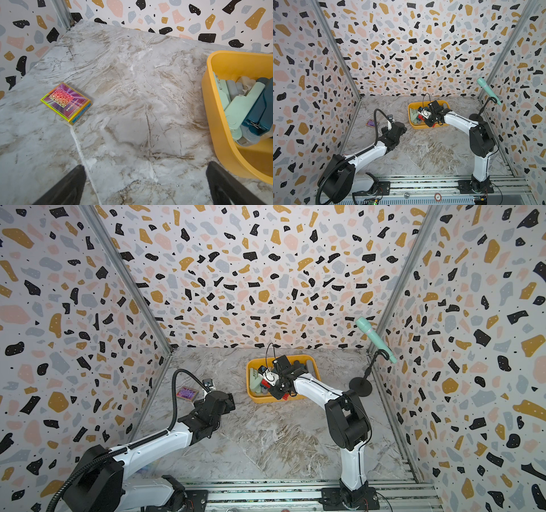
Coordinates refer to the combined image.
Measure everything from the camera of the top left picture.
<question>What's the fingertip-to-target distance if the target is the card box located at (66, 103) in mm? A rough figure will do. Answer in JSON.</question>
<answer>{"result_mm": 232}</answer>
